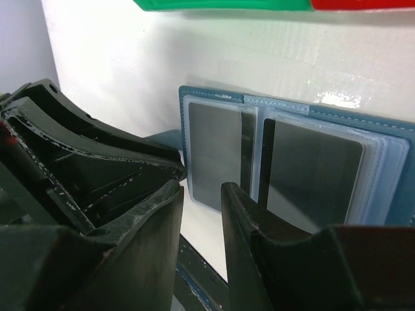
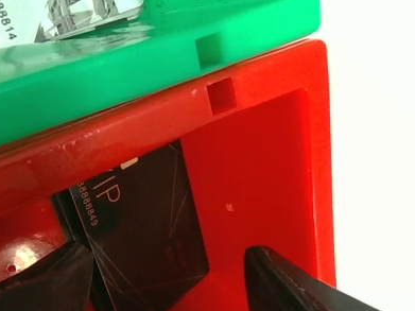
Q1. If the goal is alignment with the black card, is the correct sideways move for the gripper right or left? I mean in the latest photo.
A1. Left.

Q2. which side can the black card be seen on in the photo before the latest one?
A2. Right.

